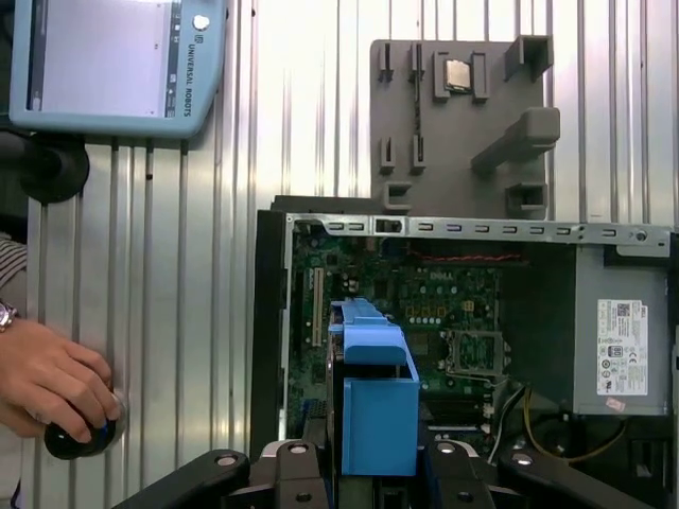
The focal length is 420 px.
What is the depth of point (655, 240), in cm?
33.1
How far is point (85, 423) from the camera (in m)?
0.418
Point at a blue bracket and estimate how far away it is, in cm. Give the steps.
Position in the image: (380, 416)
Edge pixels: (344, 390), (418, 384)
Size in the image = √((418 − 344)² + (390 − 384)²) = 74 px
Physical size ≈ 2.1 cm
Distance from the camera = focal length × physical size ÷ size in the image = 420 × 2.1 ÷ 74 = 11.9 cm
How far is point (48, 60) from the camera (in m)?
0.462
